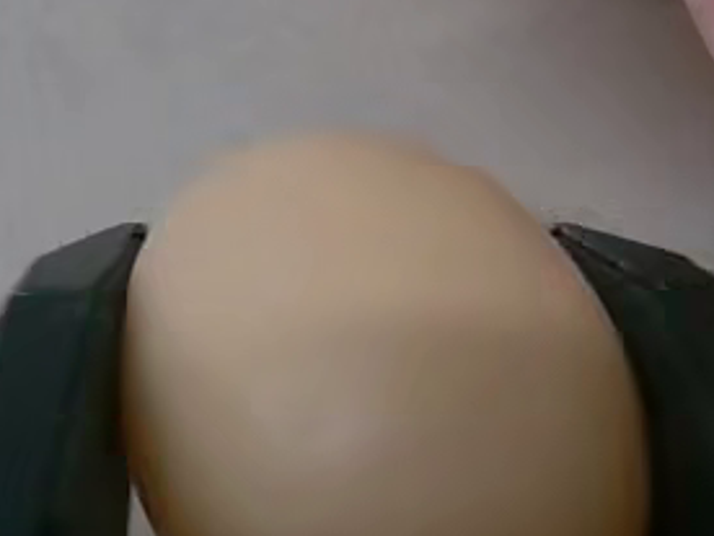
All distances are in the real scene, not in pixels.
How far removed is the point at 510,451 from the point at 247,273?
0.023 m

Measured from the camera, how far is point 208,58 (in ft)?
0.432

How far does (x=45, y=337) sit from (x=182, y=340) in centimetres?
1.0

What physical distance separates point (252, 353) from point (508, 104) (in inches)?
2.18

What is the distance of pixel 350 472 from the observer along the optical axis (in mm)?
69

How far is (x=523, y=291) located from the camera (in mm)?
76

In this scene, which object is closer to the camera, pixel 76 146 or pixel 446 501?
pixel 446 501

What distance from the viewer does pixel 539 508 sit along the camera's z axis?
2.79 inches

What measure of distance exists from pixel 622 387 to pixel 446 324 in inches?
0.62

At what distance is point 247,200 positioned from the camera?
0.081m

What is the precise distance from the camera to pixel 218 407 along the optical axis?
0.240 ft

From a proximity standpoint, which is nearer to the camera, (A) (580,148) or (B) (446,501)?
(B) (446,501)

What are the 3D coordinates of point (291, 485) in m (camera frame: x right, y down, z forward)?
(-0.005, 0.015, 0.070)

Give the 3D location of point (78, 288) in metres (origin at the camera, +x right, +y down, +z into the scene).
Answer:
(-0.023, 0.002, 0.081)

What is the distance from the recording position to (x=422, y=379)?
0.071 m

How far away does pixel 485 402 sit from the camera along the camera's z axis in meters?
0.071

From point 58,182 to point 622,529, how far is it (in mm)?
81

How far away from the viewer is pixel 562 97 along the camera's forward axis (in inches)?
4.53

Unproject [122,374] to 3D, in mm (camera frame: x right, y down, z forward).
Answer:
(-19, 8, 81)

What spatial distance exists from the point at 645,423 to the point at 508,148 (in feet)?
0.133
